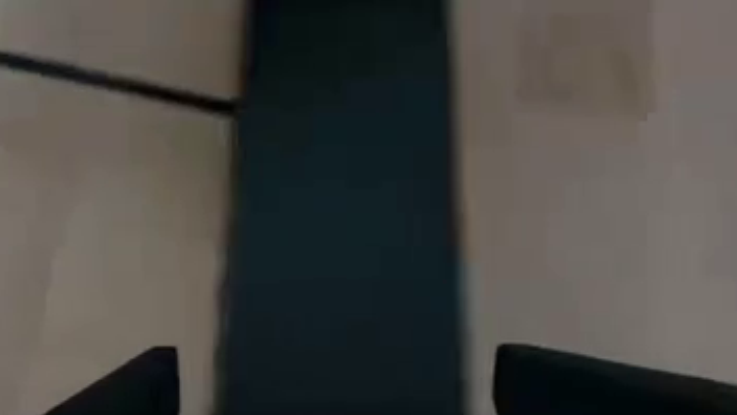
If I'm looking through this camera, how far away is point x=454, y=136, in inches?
8.1 in
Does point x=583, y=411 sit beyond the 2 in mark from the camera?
Yes
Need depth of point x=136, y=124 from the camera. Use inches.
7.9 in
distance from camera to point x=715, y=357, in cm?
19.1 cm
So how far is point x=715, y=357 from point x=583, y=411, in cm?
12.5 cm
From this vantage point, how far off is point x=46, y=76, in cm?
20.3 cm
